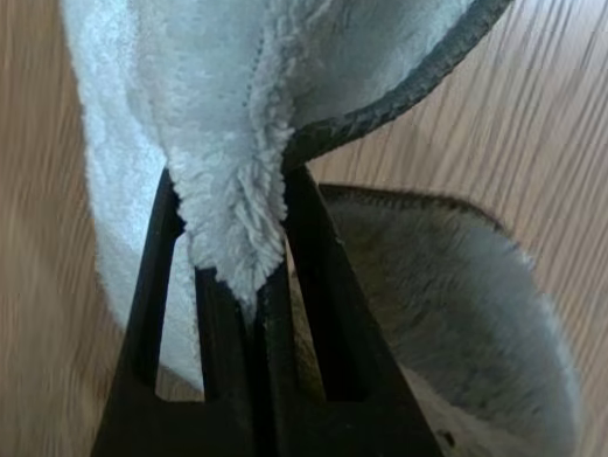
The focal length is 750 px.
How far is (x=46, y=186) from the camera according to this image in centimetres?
42.6

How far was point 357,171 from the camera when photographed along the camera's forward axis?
409mm

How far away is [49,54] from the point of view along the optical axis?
390 mm

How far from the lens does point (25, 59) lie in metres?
0.392

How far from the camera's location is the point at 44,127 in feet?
1.342

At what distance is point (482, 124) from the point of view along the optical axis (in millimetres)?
395

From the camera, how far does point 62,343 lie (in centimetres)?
47.5

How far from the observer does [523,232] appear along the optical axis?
0.419m

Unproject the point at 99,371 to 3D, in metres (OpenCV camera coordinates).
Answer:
(-0.134, 0.093, 0.482)

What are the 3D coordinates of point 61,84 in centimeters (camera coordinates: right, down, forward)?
(-13.5, -8.0, 39.7)

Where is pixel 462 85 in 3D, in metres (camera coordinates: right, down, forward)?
(0.076, -0.071, 0.386)

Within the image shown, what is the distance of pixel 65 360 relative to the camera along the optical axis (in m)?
0.481
